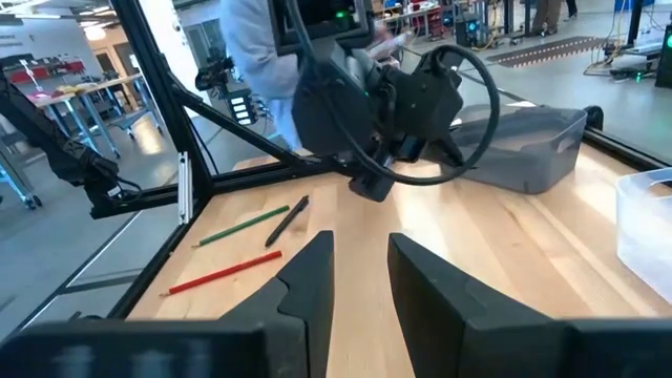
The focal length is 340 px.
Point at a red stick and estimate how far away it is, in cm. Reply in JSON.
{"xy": [274, 255], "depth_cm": 47.9}
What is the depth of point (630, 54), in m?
3.188
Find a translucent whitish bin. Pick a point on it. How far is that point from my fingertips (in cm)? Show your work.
Where the fingertips would meet: at (367, 243), depth ≈ 10.9 cm
Translucent whitish bin: at (645, 197), depth ≈ 32.2 cm
Ahead = object depth - fingertip depth = 32.2 - 10.9 = 21.3 cm
Right of the fingertips ≈ 28.7 cm
Down from the fingertips ≈ -0.7 cm
Distance = √(ahead² + right² + down²) = √(21.3² + 28.7² + (-0.7)²) = 35.7 cm
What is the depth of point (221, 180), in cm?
75.2
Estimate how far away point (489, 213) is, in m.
0.457
